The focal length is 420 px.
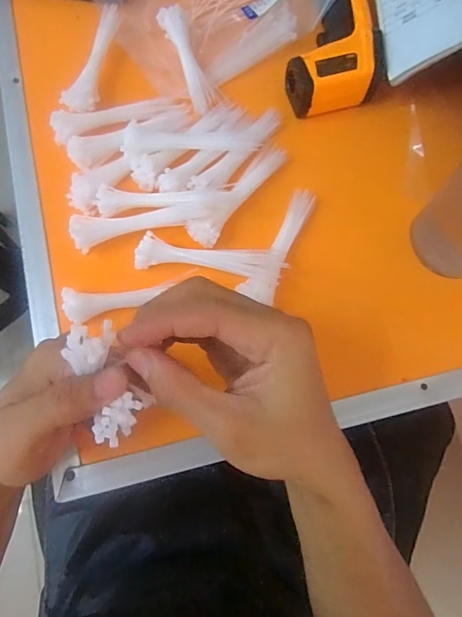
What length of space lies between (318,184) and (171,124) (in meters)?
0.12

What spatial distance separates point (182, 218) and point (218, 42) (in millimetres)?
175

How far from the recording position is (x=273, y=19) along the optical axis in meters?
0.37

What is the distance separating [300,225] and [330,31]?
0.17 metres

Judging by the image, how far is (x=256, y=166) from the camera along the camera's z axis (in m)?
0.33

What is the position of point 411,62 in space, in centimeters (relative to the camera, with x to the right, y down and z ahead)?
(13.4, -18.2, 31.3)

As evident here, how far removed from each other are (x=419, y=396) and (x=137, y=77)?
32.8 centimetres

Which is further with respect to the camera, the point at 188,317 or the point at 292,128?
the point at 292,128

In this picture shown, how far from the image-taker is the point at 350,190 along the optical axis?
0.33 meters

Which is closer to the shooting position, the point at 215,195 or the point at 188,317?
the point at 188,317

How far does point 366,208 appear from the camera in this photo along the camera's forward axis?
12.93 inches

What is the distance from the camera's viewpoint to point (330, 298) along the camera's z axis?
31.7 cm

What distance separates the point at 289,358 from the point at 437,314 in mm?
172

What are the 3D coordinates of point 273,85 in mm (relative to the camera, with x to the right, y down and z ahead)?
(35, -184, 347)

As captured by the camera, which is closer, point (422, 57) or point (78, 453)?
point (78, 453)

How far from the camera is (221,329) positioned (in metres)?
0.19

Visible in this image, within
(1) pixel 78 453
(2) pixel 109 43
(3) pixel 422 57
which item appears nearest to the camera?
(1) pixel 78 453

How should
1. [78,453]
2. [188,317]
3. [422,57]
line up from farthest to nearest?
[422,57] > [78,453] > [188,317]

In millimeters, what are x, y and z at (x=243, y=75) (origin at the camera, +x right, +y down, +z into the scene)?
(10, -194, 350)

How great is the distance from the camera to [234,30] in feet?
1.20

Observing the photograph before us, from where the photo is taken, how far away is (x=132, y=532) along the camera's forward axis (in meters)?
0.47

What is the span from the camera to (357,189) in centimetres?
33.0

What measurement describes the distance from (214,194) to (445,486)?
120.9 centimetres
